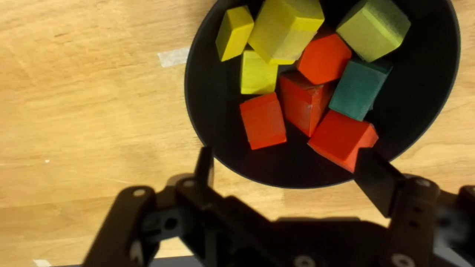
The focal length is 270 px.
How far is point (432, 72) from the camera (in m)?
0.182
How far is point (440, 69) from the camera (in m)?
0.176
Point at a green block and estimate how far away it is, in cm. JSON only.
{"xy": [359, 91], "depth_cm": 20.0}
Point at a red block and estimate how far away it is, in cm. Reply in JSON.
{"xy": [341, 137], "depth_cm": 21.3}
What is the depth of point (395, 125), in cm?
20.9
